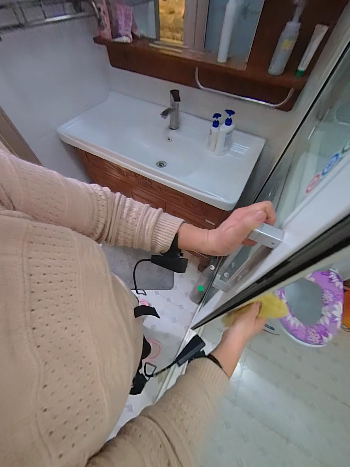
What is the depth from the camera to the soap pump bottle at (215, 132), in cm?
89.3
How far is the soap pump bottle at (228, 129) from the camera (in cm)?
87.2
